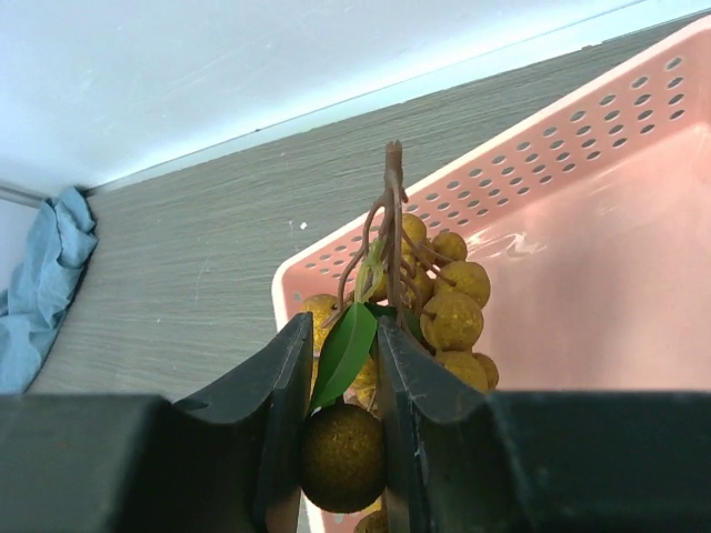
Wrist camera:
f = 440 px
Tell me how far into the scene the pink basket at (599, 254) sits, measured from the camera. Give it in centimetres. Leave out the unit.
Answer:
27.1
Length of the straight line joining pixel (158, 386) and the pink basket at (599, 254), in centimetres? Leave out the unit.
Answer:
49.4
Which is closer to the camera if you compare pixel (340, 392) and pixel (641, 101)?
Answer:
pixel (340, 392)
which is deeper pixel (316, 247) or pixel (178, 146)
Answer:
pixel (178, 146)
Compute the depth of pixel (41, 136) in camera coordinates. Give it in centimetres. Leave out the unit.
Answer:
62.9
Compute the depth of pixel (158, 386) in camera coordinates. Give it in centimetres. Leave out the unit.
Answer:
53.2
How far back from the lens is pixel (254, 380), in centimetres? Leave out the unit.
Answer:
8.9
Compute the norm of the vector from pixel (41, 136) to pixel (641, 101). Give it in centimetres. Leave out the unit.
Answer:
73.2
